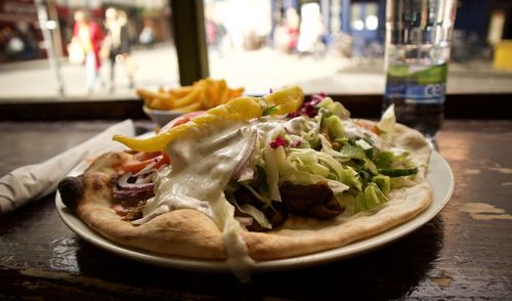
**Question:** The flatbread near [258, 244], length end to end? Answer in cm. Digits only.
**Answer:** 21.8

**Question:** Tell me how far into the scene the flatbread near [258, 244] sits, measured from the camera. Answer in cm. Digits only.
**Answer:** 32.7

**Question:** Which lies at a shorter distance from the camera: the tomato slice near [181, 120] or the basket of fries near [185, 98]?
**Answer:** tomato slice

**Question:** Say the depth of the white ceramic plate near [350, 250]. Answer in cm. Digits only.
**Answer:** 32.5

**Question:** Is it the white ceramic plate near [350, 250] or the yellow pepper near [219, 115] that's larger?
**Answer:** white ceramic plate

